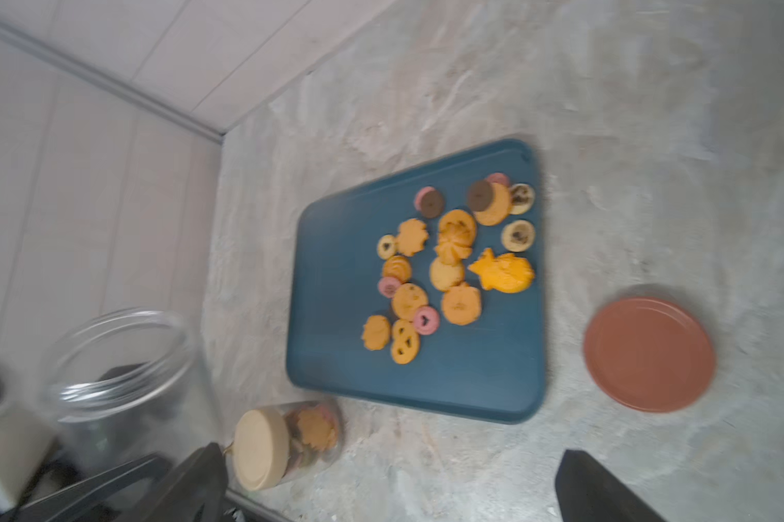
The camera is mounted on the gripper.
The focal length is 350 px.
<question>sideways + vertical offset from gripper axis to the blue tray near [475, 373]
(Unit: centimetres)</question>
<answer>right 8.7 cm; down 16.7 cm</answer>
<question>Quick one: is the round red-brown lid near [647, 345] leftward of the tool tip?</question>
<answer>no</answer>
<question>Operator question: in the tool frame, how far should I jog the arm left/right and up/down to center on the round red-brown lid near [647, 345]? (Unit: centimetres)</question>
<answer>right 19.9 cm; down 8.4 cm</answer>
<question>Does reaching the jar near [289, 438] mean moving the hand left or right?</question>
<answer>left</answer>
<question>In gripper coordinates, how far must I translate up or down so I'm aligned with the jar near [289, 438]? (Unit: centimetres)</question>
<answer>down 25.6 cm</answer>
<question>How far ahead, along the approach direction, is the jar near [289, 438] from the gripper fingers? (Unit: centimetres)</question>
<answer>21.3 cm</answer>
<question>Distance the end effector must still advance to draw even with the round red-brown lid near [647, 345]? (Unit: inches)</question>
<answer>6.1 in</answer>
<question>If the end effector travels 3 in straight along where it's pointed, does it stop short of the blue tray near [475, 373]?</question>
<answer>yes</answer>
